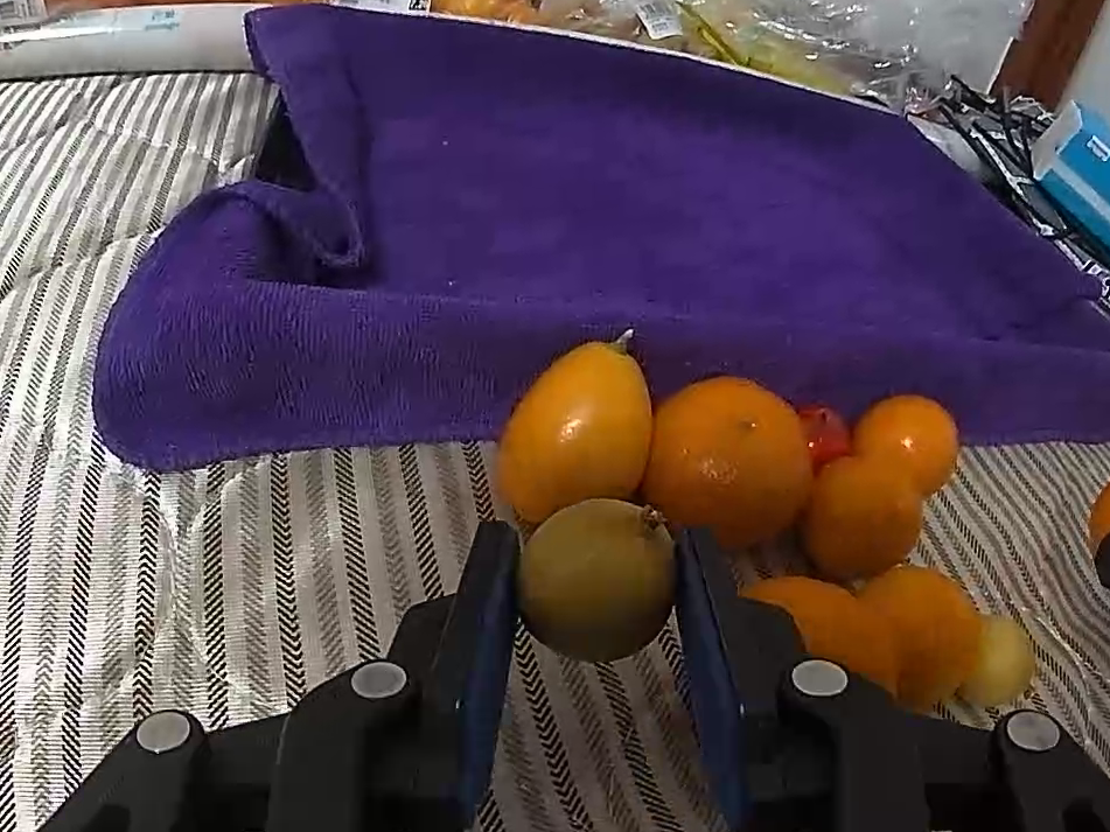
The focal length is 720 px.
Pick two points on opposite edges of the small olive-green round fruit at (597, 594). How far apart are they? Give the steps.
True span ~ 2.7 cm
Edge pixels: (597, 498), (597, 663)
Span in pixels = 663 - 498 = 165 px
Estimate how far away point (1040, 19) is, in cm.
58.7
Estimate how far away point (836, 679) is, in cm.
7.5
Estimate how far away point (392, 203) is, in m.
0.23
